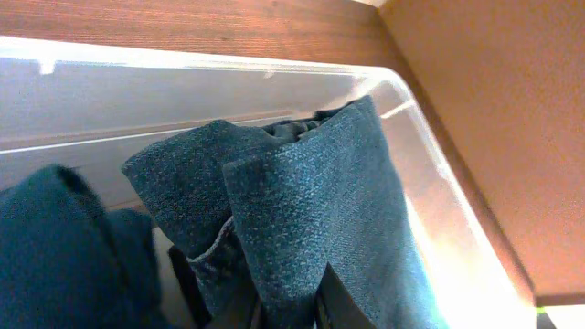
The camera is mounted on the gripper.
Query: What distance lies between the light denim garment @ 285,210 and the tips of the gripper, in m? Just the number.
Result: 0.032
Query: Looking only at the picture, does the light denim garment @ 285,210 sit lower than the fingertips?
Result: no
